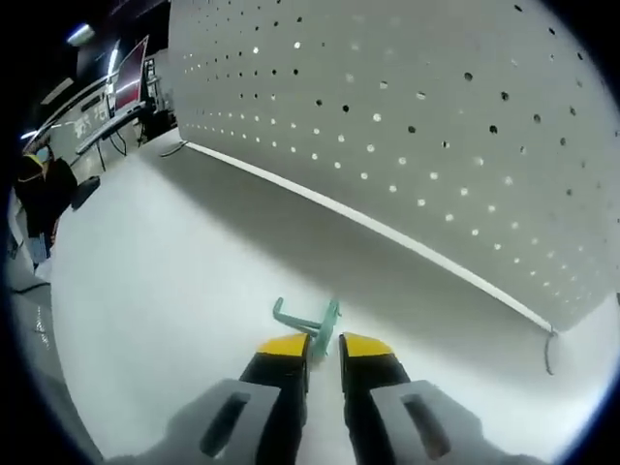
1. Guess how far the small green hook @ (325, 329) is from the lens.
0.12m.
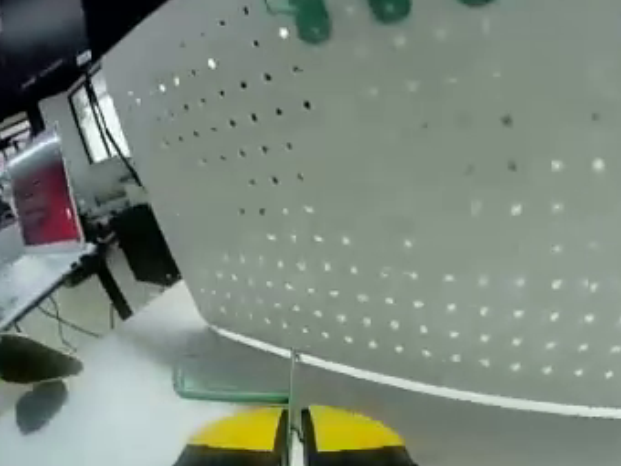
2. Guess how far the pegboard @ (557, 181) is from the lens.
0.18m.
